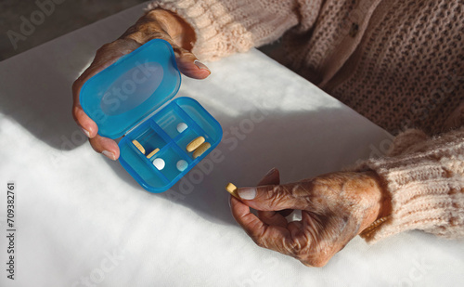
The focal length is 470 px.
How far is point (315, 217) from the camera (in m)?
0.35
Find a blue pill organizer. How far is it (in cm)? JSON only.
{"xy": [147, 117], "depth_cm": 39.6}
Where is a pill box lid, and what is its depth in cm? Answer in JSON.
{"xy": [131, 88], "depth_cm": 37.1}
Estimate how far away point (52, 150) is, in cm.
39.0
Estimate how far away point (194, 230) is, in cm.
37.1
